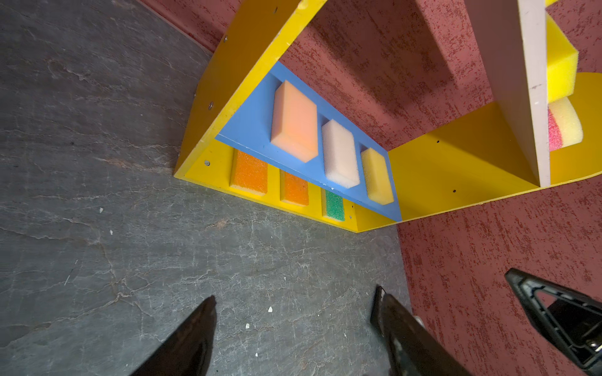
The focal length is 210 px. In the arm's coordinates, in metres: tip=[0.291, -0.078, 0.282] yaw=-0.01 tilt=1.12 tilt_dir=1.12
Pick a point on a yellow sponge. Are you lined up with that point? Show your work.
Yellow sponge: at (379, 190)
Going straight down, the gripper lands at: (153, 308)
Error right in the picture ≈ 0.326 m
Error up in the picture ≈ 0.204 m
Picture right, in the arm's axes = (cos(yaw), sin(yaw)) = (cos(-0.01), sin(-0.01)) = (1.000, -0.010)
Picture up, in the arm's axes = (-sin(yaw), cos(yaw)) = (0.010, 1.000)
Move = error right × picture right + error up × picture up = 0.326 × (1.000, -0.010) + 0.204 × (0.010, 1.000) = (0.328, 0.201) m
New position = tip + move = (0.291, -0.078) + (0.328, 0.201) = (0.619, 0.123) m
Distance to move = √(0.328² + 0.201²) = 0.385 m
Lined up (within 0.02 m)? 0.385 ≥ 0.02, so no
